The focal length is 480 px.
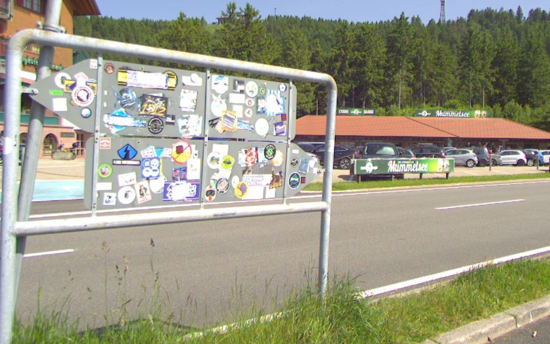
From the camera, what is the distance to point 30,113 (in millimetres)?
2019

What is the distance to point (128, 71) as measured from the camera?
7.51 ft

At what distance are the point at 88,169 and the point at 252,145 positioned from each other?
35.6 inches

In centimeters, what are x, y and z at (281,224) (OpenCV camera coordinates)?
(12, 88, 846)

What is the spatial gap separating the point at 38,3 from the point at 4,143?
0.61m

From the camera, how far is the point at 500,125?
6677cm

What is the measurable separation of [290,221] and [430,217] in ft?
9.25

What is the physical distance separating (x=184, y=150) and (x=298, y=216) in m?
6.78

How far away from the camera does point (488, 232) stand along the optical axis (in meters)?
7.91

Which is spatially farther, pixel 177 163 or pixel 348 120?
pixel 348 120

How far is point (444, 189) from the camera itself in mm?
14957

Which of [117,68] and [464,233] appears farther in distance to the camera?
[464,233]

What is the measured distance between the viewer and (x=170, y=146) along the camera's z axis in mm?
2470

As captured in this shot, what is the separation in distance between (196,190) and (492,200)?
11.1 m

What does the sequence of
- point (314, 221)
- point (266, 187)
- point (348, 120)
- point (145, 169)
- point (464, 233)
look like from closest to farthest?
point (145, 169) < point (266, 187) < point (464, 233) < point (314, 221) < point (348, 120)

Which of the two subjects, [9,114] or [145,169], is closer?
[9,114]

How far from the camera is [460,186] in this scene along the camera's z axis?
16190 millimetres

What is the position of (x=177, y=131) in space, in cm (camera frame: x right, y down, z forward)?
(-50, -20, 246)

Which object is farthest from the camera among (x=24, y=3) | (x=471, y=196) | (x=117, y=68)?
(x=471, y=196)

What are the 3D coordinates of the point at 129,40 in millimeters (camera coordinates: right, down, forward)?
(-679, -586, 2189)

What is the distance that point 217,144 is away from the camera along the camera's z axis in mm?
2620

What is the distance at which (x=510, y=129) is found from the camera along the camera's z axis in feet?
217

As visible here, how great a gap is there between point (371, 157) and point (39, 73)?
609 inches
